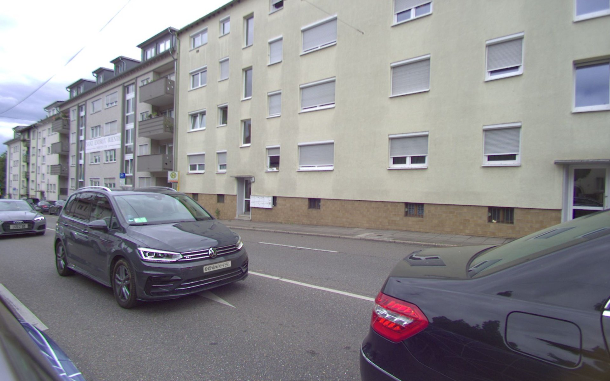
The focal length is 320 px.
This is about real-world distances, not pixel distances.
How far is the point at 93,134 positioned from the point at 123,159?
9.40 metres

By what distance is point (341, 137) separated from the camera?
14.6 meters

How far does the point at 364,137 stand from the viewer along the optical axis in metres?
13.9

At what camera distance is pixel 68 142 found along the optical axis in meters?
42.8

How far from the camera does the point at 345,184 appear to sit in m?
14.4

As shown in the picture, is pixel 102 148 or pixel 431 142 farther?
pixel 102 148

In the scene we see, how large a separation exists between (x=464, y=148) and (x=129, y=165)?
92.0 ft

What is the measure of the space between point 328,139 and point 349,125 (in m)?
1.23

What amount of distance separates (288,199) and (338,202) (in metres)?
3.09

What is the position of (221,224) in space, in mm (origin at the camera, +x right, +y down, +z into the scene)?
(-1290, 556, 5183)

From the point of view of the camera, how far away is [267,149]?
58.0ft

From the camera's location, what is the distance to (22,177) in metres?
53.5

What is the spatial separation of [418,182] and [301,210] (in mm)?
6026

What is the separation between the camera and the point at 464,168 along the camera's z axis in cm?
1134

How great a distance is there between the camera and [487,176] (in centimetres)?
1089

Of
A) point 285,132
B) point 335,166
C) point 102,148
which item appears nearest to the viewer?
point 335,166

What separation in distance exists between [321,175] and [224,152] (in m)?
7.76

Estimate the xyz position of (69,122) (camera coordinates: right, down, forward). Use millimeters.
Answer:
(-29018, -8185, 39846)

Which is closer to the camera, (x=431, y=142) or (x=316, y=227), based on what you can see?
(x=431, y=142)

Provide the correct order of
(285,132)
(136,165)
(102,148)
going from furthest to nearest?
(102,148) → (136,165) → (285,132)

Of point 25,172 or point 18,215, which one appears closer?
point 18,215

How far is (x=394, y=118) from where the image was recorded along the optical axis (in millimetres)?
13030

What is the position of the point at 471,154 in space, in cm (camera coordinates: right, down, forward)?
(606, -120, 1121)
